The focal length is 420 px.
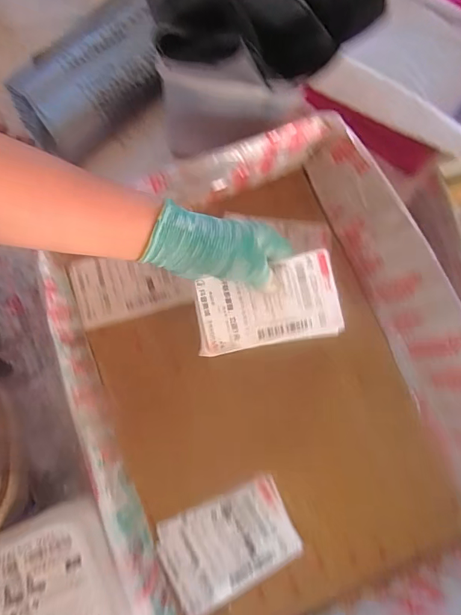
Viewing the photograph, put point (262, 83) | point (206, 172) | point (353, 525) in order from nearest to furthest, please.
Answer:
point (262, 83) < point (206, 172) < point (353, 525)

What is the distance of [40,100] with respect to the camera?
1.622 ft

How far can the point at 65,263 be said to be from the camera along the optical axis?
1.559 feet

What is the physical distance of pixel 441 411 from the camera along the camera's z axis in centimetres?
47.3

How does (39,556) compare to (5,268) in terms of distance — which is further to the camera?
(5,268)

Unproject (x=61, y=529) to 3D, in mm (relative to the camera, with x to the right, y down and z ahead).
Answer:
(-160, 204, 397)

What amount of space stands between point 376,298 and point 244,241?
221mm

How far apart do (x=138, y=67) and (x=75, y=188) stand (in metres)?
0.30

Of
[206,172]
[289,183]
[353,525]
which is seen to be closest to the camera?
[206,172]

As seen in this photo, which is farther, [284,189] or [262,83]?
[284,189]

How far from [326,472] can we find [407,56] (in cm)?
52.9

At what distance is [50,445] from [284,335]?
0.29 metres

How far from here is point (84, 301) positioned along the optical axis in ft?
1.56

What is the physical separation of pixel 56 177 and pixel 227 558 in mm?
402

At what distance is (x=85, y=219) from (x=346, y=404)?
1.216ft

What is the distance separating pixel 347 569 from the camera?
47.3 centimetres

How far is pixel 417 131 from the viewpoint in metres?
0.48

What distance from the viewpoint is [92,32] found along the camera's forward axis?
515mm

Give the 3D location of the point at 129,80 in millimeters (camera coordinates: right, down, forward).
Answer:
(-132, -295, 512)

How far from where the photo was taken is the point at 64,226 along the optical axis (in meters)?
0.30

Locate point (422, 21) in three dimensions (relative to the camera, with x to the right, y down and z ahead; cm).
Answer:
(24.6, -37.2, 54.1)

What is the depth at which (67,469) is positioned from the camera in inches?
18.29

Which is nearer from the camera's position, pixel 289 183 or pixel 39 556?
pixel 39 556
